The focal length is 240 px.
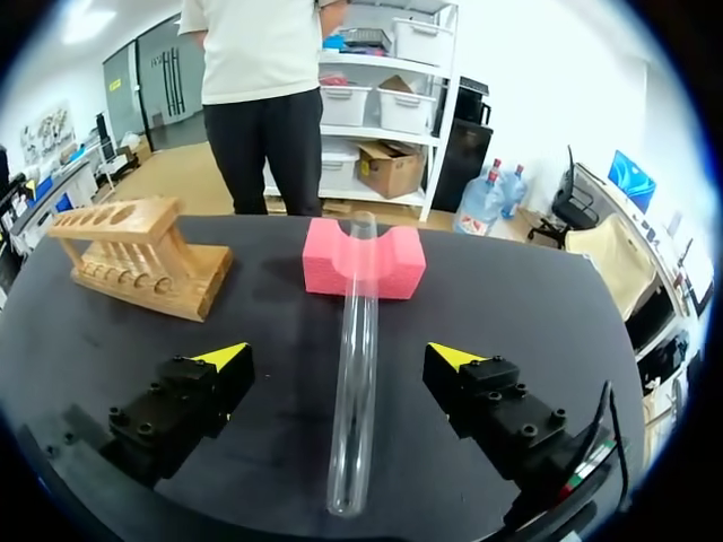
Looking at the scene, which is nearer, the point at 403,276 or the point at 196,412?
the point at 196,412

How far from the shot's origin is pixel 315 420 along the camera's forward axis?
0.371 feet

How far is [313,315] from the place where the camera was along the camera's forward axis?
0.164 meters

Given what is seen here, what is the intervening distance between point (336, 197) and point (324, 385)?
4.586ft

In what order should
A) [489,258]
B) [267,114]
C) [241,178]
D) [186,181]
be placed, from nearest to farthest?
[489,258]
[267,114]
[241,178]
[186,181]

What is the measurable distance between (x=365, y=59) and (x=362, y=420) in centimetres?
130.1

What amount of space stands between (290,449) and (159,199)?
164mm

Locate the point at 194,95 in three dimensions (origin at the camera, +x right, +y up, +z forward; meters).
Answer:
(-2.173, 2.413, 2.263)

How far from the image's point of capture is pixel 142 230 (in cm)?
8.9

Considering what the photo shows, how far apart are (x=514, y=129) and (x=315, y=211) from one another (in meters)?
1.783

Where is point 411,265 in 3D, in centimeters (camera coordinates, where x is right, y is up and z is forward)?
(4.3, -0.2, 15.2)

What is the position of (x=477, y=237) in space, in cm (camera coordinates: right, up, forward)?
(14.9, 2.9, 24.2)

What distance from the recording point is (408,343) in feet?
0.497

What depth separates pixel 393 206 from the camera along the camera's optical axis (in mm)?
1634

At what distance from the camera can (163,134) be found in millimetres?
2606

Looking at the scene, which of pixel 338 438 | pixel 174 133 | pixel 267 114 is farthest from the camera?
pixel 174 133

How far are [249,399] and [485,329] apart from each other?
175 mm

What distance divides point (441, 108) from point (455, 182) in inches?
20.56

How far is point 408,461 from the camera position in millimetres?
96

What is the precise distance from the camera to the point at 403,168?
4.237 feet

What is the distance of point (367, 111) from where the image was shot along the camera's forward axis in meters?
1.217

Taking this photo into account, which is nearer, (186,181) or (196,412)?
(196,412)

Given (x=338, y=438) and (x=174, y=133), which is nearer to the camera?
(x=338, y=438)
